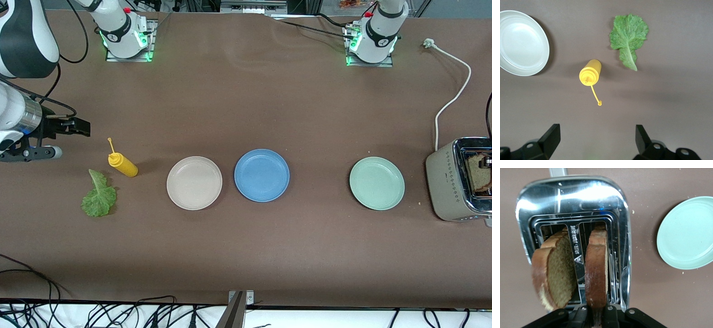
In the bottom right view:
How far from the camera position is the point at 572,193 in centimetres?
15.2

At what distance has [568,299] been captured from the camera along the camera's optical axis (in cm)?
20.5

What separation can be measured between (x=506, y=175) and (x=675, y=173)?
0.403m

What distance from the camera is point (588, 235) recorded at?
180 millimetres

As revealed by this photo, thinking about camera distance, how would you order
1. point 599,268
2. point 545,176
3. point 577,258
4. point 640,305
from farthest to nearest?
point 640,305, point 545,176, point 577,258, point 599,268

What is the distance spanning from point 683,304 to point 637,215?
36.4cm

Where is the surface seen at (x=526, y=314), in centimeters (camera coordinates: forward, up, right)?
(46.7, -23.6, -29.6)

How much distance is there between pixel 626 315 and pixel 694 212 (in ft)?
1.124

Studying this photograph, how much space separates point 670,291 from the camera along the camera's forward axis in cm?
43.7

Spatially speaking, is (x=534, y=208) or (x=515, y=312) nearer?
(x=534, y=208)

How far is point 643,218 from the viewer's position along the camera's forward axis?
1.136ft

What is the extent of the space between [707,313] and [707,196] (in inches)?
16.58

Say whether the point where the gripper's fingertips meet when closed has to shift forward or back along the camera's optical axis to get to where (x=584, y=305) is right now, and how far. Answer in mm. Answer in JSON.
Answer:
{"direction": "back", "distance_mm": 38}

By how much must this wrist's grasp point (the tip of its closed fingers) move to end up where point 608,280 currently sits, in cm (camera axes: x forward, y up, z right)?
(3.5, 1.4, 1.2)

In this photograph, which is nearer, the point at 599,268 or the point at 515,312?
the point at 599,268

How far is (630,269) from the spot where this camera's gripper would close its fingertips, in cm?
6.4

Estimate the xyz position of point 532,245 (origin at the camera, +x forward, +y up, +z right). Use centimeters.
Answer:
(17.7, 0.5, -10.4)

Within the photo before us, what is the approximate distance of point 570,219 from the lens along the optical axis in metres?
0.164

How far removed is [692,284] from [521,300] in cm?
58.4

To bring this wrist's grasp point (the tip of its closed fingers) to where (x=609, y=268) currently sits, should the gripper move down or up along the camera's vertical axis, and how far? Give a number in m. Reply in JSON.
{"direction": "up", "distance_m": 0.034}

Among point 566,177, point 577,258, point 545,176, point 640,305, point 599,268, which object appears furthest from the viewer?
point 640,305

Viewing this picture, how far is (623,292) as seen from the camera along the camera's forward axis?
213mm

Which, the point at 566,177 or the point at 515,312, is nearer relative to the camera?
the point at 566,177

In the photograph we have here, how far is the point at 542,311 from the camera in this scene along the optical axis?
464 millimetres

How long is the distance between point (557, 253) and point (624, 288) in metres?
0.118

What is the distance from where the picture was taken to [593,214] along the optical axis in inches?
6.38

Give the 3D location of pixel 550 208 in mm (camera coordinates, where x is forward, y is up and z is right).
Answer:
(157, 51, -70)
